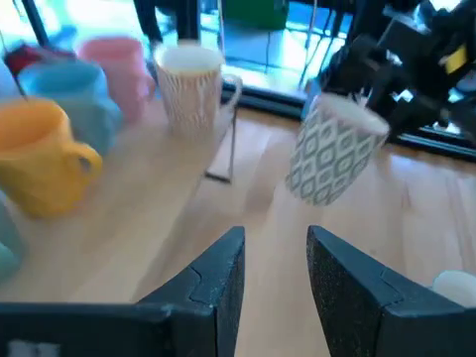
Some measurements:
Is the grey-patterned mug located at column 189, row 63 to the left of the fingers?
=> Yes.
If the gripper moves 10 cm straight forward, do its fingertips undershoot the position level with the grey-patterned mug?
=> Yes.
